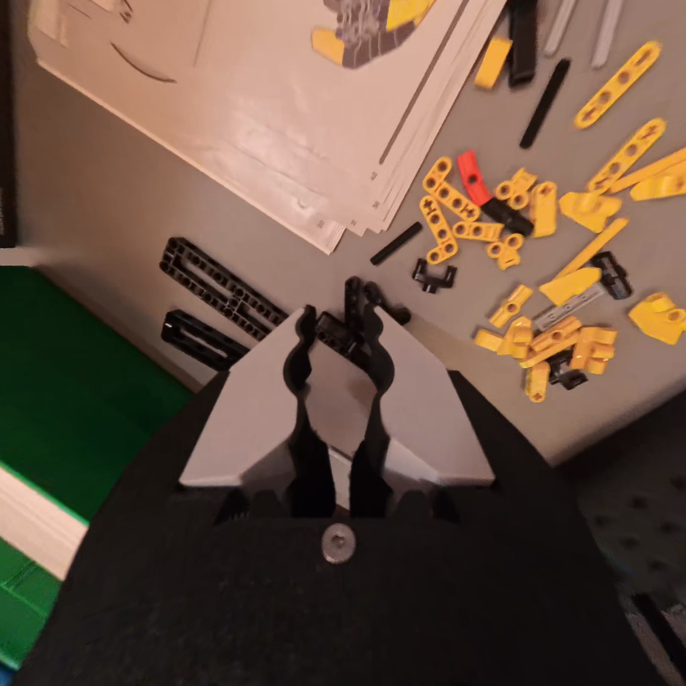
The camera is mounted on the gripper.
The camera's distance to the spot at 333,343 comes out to 17.6 centimetres.
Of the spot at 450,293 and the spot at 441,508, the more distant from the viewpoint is the spot at 450,293.
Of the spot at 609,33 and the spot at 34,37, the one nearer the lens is the spot at 609,33.
